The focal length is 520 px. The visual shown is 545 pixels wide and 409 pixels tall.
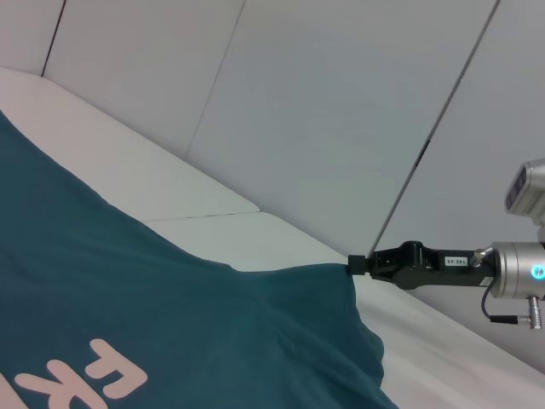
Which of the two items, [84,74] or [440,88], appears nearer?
[440,88]

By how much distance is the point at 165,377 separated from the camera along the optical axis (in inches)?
13.58

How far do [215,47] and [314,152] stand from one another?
0.269 meters

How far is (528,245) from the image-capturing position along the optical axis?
522mm

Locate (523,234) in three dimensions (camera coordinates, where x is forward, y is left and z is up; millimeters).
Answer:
(719, -352, -36)

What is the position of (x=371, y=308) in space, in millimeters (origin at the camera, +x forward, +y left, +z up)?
(651, -131, -126)

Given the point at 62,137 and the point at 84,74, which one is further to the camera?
the point at 84,74

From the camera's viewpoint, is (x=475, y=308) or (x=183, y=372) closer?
(x=183, y=372)

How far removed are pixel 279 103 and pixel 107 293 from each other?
541 millimetres

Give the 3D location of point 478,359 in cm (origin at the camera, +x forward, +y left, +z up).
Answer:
(64.4, -26.0, -18.6)

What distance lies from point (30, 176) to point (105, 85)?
519 mm

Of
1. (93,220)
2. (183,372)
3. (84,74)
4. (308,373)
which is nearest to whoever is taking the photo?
(183,372)

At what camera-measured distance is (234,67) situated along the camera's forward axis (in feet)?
2.977

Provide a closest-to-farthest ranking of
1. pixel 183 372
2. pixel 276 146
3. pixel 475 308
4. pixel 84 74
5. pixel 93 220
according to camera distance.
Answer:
pixel 183 372 < pixel 93 220 < pixel 475 308 < pixel 276 146 < pixel 84 74

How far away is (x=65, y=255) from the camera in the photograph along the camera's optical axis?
440 millimetres

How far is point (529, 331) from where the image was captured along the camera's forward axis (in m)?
0.716

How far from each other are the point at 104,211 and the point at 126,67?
0.543 meters

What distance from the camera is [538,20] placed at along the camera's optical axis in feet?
2.296

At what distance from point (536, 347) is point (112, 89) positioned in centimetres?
85.2

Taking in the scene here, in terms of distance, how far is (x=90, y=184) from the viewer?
638mm

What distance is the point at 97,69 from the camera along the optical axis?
1.040 m

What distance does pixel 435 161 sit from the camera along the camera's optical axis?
0.765m

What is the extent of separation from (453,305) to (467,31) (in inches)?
15.40
